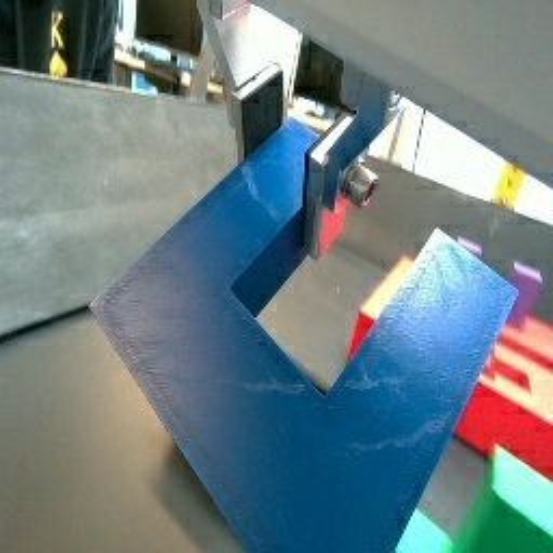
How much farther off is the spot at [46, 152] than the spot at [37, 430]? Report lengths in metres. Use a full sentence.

How much farther the spot at [46, 152] is than the spot at [37, 430] from the camera: 0.120 meters.

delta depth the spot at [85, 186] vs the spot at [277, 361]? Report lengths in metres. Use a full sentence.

The front-to-back separation from the spot at [277, 361] back to the spot at [85, 186] is 0.276 meters.

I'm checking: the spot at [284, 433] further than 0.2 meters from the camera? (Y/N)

N

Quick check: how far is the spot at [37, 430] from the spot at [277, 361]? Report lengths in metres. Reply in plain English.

Straight-line distance, the spot at [37, 430] to the spot at [277, 361]: 0.223 meters.

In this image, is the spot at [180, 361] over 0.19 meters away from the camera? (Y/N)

N

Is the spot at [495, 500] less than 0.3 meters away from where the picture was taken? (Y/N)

Y

